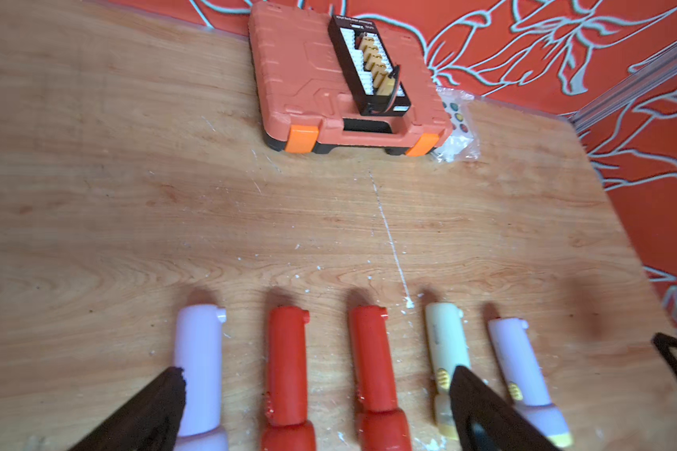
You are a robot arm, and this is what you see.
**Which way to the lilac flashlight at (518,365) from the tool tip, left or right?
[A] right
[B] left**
[A]

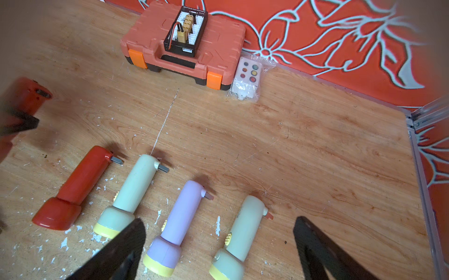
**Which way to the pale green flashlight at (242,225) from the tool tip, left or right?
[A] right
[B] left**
[A]

